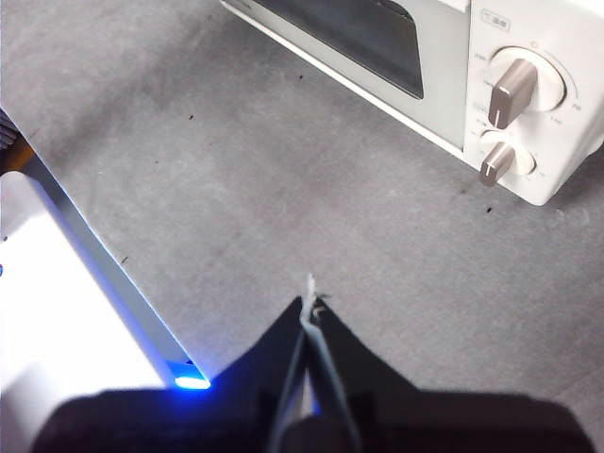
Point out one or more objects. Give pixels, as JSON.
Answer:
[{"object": "blue light", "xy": [192, 383]}]

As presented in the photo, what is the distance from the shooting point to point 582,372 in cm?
28.5

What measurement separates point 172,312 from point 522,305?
29.0 centimetres

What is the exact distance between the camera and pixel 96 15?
543 mm

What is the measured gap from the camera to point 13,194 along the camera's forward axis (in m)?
0.491

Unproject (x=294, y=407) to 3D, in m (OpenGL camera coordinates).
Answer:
(-0.003, -0.042, -0.099)

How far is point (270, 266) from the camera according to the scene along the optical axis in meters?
0.373

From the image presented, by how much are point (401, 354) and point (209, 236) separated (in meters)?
0.201

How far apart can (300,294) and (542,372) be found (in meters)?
0.184

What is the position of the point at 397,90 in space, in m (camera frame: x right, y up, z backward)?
(0.064, 0.098, -0.308)

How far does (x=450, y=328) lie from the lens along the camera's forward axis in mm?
317

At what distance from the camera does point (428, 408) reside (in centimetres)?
5.6

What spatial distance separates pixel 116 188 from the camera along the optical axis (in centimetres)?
44.9

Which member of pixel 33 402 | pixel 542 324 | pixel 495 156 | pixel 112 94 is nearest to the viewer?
pixel 495 156

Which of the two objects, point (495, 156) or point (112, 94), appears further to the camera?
point (112, 94)

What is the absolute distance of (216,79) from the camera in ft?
1.488

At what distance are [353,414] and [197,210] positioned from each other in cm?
36.3

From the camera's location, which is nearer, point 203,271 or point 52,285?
point 203,271
